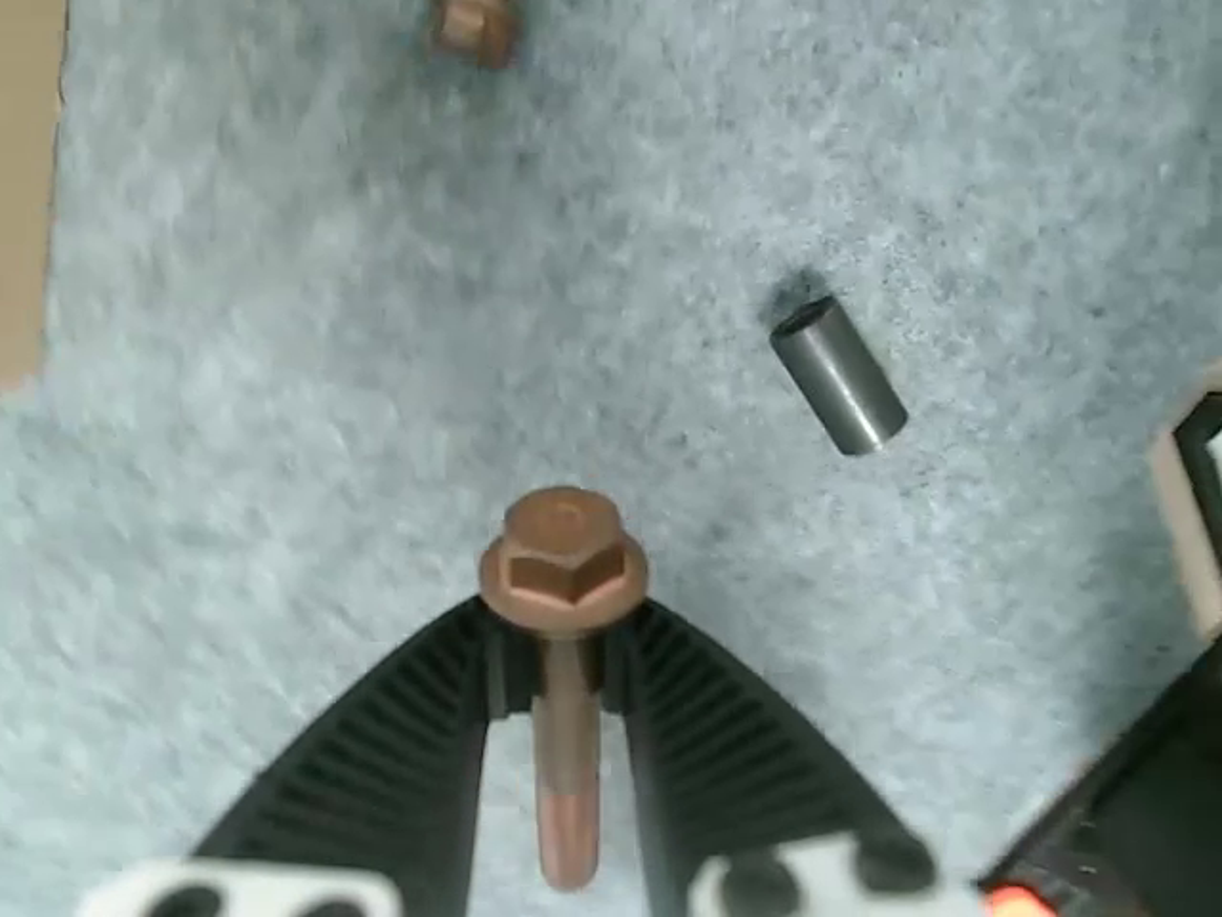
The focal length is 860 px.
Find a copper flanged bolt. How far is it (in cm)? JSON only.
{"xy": [478, 37], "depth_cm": 17.5}
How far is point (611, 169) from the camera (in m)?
0.20
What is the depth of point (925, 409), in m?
0.21
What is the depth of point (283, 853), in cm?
7.8
